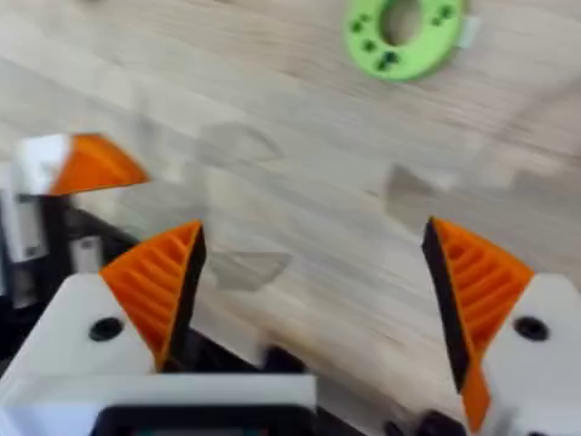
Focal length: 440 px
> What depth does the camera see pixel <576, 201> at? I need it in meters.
Approximately 0.314 m
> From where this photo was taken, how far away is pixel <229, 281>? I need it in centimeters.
Approximately 49.6 cm
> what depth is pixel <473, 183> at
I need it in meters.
Approximately 0.346 m
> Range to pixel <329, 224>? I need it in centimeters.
Approximately 41.7 cm
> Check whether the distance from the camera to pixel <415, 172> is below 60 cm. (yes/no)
Yes
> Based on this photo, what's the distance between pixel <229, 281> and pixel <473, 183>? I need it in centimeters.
Approximately 27.8 cm
